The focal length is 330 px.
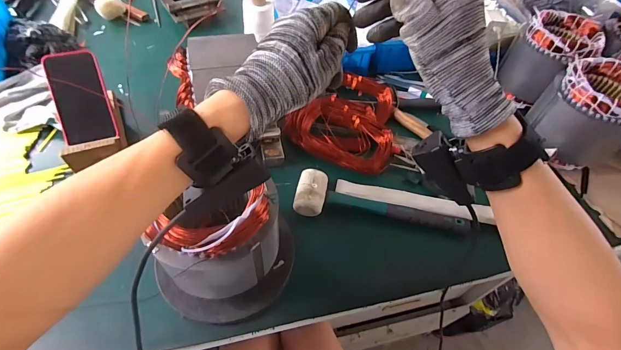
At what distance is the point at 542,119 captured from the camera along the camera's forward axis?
0.615 meters

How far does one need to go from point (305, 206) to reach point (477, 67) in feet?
1.103

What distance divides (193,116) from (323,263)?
1.226 ft

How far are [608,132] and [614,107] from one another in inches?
2.55

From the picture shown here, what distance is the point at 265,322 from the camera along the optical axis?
454 millimetres

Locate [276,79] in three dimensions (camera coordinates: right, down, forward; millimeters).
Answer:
(-24, -66, 230)

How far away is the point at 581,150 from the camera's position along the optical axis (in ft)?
1.996

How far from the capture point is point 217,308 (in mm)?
445

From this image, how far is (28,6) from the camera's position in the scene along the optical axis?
2.754 feet

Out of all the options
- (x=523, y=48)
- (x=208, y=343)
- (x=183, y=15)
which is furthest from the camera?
(x=183, y=15)

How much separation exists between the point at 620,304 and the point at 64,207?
381mm

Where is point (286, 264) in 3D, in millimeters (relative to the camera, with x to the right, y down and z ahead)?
(-35, 132, 490)

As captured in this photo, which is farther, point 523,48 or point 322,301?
point 523,48

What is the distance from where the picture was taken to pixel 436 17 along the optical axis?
229 mm

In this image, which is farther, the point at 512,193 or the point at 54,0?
the point at 54,0

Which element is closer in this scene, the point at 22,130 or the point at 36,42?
the point at 22,130

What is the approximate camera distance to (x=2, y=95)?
642 millimetres

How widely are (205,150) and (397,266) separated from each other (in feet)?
1.360

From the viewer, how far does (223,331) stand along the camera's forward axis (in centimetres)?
44.5

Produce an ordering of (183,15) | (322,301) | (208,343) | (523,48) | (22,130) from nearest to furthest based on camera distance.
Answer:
(208,343) → (322,301) → (22,130) → (523,48) → (183,15)

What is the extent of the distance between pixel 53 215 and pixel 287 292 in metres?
0.350

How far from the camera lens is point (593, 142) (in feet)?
1.922

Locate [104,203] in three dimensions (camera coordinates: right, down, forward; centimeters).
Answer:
(-12.0, 1.7, 19.6)
